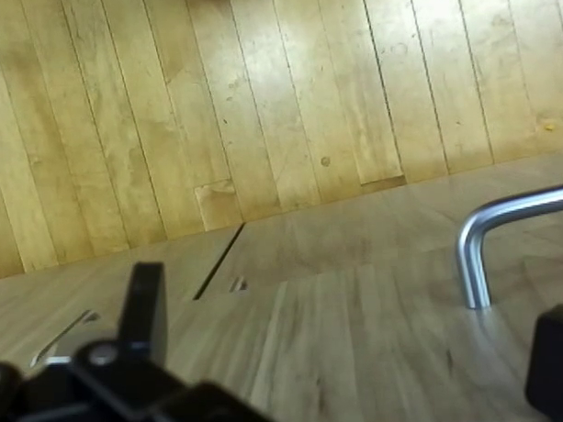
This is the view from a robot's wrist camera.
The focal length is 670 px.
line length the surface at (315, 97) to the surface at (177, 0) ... 25.1 centimeters
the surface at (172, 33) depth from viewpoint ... 100.2 centimeters
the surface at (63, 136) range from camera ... 103.1 centimeters
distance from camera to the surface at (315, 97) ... 101.4 centimeters
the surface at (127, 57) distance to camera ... 101.0 centimeters
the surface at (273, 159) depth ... 103.1 centimeters
